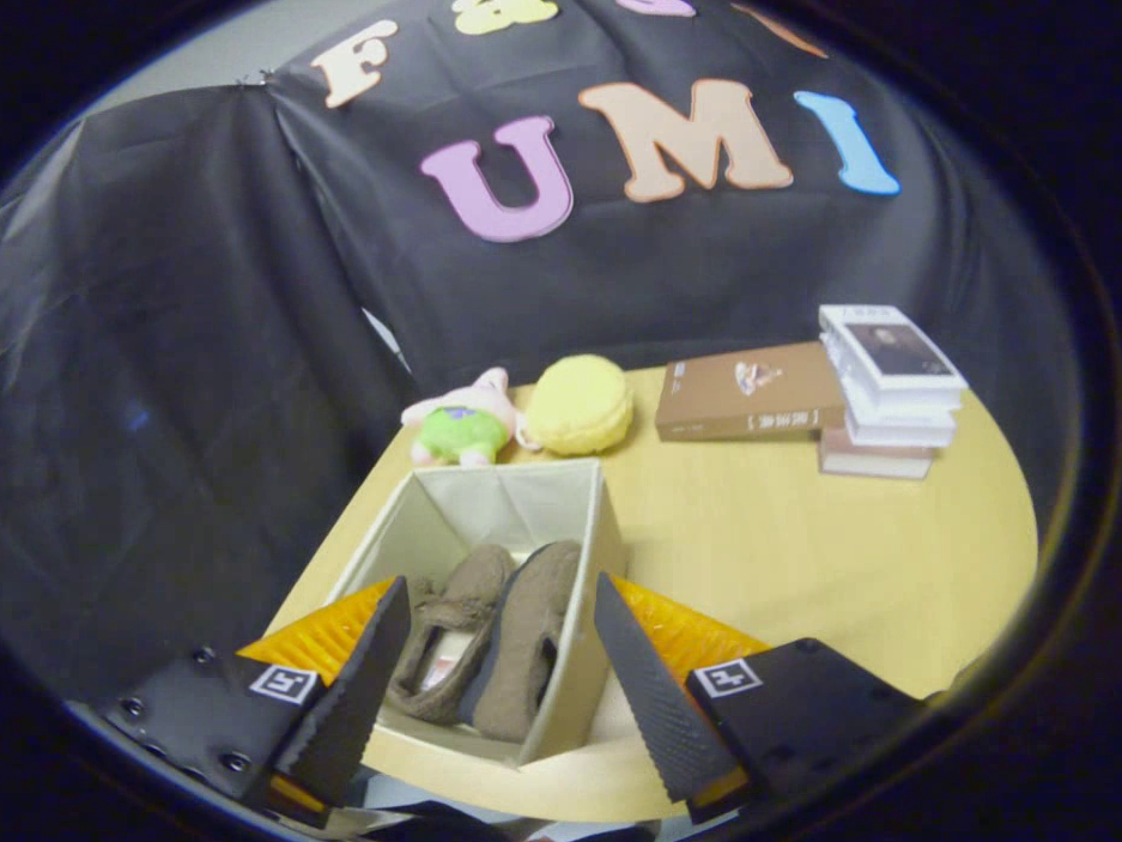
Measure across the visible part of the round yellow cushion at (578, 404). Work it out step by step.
Actual size ~ 14.9 cm
Edges: (529, 404), (632, 404)
Size in the image = 632 - 529 = 103 px
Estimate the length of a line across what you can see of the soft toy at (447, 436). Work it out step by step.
Actual size ~ 19.2 cm
Edges: (411, 453), (512, 406)
Size in the image = sqrt((512 - 411)**2 + (453 - 406)**2) = 111 px
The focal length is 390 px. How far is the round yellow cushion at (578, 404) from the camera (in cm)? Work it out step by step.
Distance = focal length * actual size / size in the image = 390 * 14.9 / 103 = 56.4 cm
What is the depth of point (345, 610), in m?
0.112
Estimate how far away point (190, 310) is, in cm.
51.2
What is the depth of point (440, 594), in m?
0.400
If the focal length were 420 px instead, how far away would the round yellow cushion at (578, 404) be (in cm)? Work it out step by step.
Distance = focal length * actual size / size in the image = 420 * 14.9 / 103 = 60.8 cm
